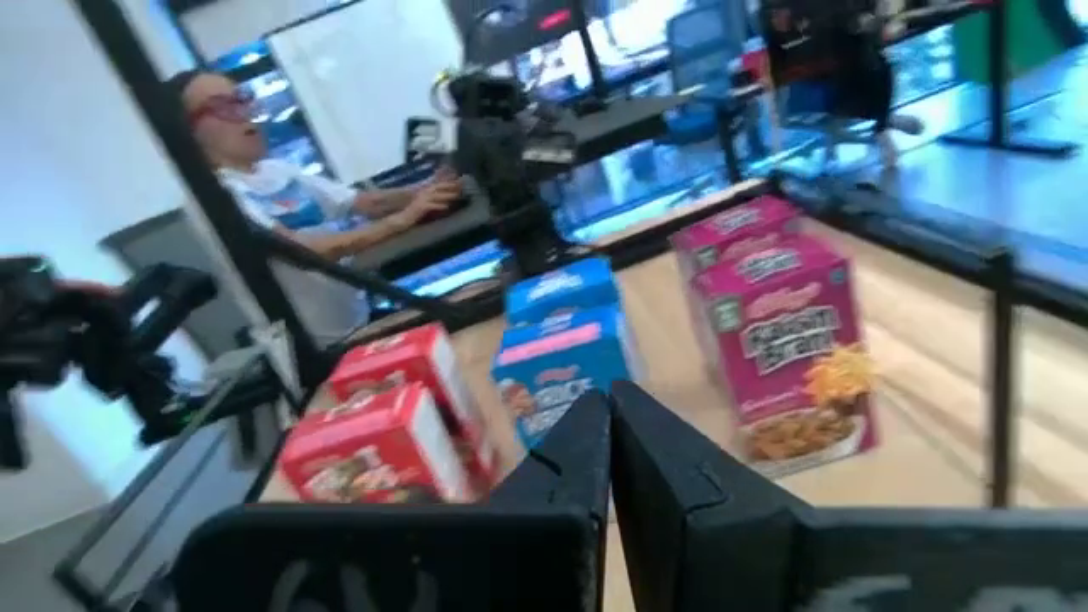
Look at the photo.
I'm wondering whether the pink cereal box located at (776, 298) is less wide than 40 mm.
nope
